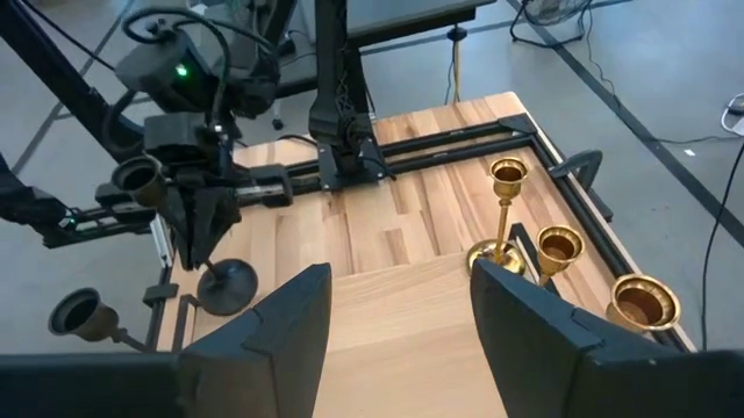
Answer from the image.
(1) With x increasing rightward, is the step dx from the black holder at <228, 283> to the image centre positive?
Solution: yes
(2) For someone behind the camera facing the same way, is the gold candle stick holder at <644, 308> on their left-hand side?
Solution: no
